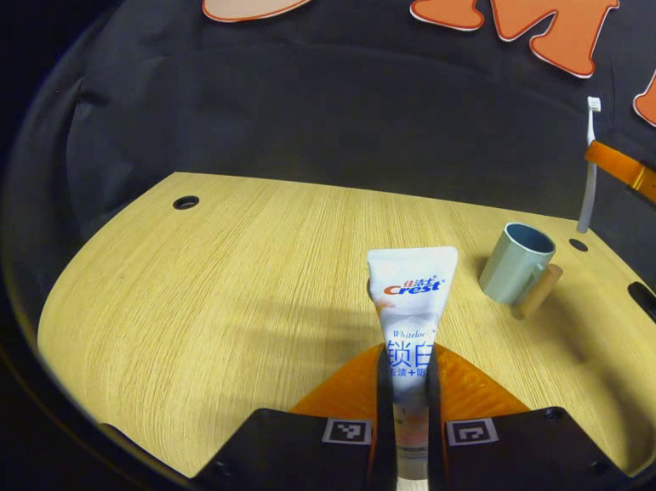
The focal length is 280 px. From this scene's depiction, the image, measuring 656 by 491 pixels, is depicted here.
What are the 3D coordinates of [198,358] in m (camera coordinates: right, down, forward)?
(-0.140, 0.127, 0.233)

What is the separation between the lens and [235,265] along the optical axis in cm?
34.7

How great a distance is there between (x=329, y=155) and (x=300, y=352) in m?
0.406

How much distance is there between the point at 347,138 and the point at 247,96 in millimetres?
218

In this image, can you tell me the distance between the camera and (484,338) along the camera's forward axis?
9.99 inches

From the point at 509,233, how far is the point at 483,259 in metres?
0.097

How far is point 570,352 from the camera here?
8.28 inches

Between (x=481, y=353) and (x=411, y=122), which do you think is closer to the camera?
(x=481, y=353)

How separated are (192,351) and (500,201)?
0.640 m

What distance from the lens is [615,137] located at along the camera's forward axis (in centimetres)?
29.7

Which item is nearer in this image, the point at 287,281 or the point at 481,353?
the point at 481,353

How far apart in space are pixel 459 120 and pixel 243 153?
43.2cm

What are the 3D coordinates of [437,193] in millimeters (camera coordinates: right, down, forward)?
(229, -126, 530)

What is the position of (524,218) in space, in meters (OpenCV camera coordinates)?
(0.439, -0.065, 0.494)

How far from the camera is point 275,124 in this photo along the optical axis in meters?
0.464

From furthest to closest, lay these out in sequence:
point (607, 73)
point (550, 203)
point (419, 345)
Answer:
point (550, 203), point (607, 73), point (419, 345)

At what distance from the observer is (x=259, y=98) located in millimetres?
423

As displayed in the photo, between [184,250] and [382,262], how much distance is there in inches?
14.01

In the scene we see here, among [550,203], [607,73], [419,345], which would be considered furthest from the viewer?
[550,203]

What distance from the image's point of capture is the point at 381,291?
11.0cm

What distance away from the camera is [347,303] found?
12.07 inches

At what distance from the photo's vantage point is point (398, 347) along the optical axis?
113mm

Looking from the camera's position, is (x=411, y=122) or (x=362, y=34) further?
(x=411, y=122)
